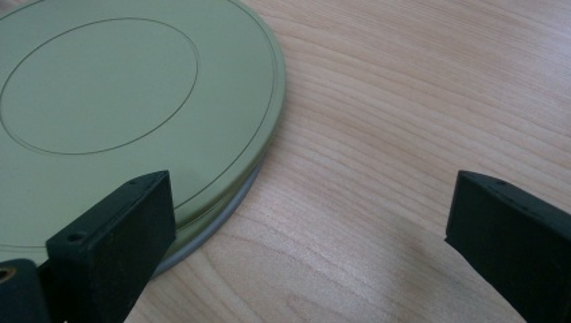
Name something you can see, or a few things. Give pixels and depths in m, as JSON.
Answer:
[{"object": "top plate", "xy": [120, 101], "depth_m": 0.106}]

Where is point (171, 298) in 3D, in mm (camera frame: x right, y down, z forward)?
(-38, 46, 97)

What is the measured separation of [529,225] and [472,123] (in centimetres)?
8.7

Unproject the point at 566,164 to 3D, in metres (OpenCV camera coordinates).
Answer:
(0.121, 0.002, 0.125)

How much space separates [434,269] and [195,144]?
0.318ft

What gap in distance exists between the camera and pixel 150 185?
0.068 metres

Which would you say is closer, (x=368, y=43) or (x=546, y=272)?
(x=546, y=272)

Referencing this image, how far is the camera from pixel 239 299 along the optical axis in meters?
0.097

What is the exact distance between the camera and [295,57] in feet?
0.514

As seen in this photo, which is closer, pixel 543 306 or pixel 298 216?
pixel 543 306

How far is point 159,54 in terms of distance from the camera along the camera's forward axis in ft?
0.399

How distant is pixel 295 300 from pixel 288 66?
0.111 m

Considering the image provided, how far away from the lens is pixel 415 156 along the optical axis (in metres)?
0.126

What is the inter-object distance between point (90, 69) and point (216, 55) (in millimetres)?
50

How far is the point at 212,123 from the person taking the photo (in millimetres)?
113

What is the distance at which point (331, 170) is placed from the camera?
0.402 feet

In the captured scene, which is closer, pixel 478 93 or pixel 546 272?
pixel 546 272

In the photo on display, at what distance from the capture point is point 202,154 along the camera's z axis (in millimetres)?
108
